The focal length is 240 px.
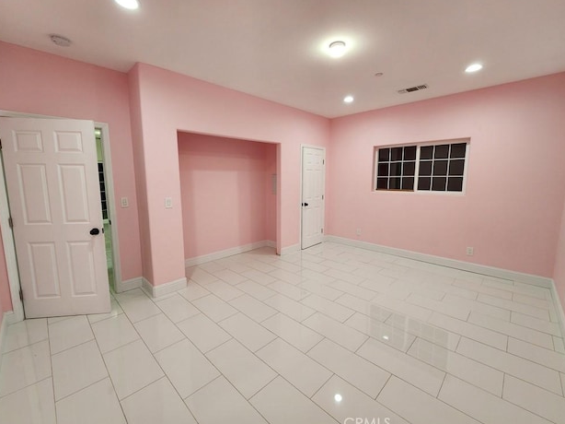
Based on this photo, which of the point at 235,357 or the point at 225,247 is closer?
the point at 235,357

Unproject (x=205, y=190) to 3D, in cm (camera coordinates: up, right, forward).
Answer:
(38, -136, 430)

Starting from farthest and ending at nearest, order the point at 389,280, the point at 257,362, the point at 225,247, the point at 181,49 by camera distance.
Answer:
1. the point at 225,247
2. the point at 389,280
3. the point at 181,49
4. the point at 257,362

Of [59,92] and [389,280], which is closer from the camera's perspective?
[59,92]

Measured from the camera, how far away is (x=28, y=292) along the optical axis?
256 centimetres

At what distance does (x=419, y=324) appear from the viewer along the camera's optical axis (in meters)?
2.54

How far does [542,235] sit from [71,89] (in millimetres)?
6097

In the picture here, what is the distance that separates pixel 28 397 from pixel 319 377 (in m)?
2.07

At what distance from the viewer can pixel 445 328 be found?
2.47 meters

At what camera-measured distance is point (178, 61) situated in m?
2.70

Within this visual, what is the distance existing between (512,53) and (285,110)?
2.99 meters

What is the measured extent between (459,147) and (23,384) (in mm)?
5772

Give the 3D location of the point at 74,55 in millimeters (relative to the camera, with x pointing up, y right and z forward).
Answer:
(1658, -2205, 2566)

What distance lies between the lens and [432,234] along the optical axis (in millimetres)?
4213

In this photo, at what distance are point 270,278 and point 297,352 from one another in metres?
1.57

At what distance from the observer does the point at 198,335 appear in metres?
2.35

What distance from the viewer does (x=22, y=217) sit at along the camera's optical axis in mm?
2449

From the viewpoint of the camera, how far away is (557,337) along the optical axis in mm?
2321

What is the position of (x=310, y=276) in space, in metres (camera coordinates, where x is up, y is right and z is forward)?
(-0.99, 0.43, 3.73)

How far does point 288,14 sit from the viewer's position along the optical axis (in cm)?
194

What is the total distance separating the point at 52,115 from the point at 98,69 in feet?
2.41

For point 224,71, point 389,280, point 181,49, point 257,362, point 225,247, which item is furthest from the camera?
point 225,247

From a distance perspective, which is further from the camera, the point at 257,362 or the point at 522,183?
the point at 522,183
